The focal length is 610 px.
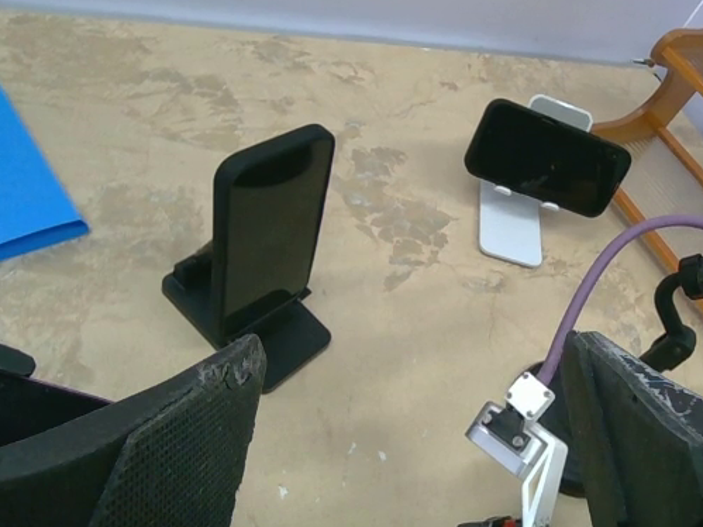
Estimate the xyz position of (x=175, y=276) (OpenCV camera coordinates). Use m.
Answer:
(-0.123, 0.009, 0.464)

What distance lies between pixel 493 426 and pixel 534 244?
311 millimetres

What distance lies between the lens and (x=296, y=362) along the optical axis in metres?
0.449

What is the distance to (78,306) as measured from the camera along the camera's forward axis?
0.444 m

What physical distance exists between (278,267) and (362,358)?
0.373 feet

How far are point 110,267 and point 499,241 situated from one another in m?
0.330

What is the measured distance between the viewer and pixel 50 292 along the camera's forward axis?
445 millimetres

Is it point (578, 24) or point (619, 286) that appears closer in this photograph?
point (619, 286)

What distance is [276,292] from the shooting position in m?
0.422

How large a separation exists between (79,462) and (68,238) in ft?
1.383

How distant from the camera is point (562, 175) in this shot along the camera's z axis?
0.543 m

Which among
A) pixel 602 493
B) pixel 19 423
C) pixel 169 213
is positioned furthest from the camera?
pixel 169 213

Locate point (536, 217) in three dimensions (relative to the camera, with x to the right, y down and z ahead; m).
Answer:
(0.190, -0.047, 0.601)

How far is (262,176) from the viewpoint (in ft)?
1.062

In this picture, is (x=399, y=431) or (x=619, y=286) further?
(x=619, y=286)

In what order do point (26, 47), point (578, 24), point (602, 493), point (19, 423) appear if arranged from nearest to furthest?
point (602, 493) → point (19, 423) → point (26, 47) → point (578, 24)

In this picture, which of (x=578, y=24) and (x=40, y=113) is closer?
(x=40, y=113)

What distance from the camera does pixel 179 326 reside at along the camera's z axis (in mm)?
452

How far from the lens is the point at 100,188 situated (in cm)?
50.3

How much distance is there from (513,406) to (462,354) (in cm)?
18.9

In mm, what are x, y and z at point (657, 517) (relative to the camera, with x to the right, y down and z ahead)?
(51, 42, 94)

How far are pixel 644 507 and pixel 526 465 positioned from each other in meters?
0.206

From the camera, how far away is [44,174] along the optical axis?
1.563 feet
